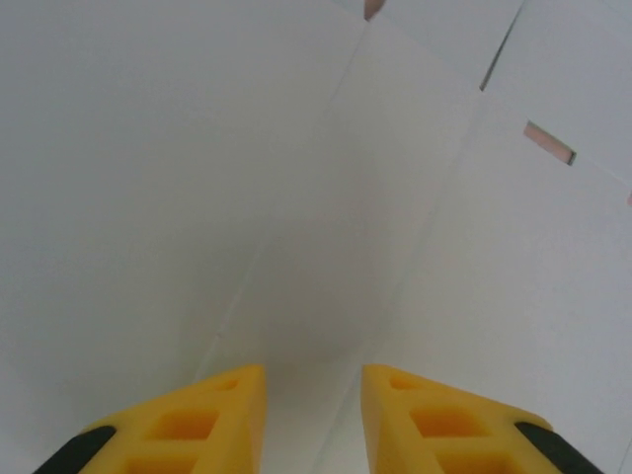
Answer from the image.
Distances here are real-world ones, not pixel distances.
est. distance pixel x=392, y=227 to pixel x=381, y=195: 1.0 cm
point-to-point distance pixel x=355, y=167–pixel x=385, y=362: 5.5 cm
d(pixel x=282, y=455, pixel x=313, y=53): 10.7 cm
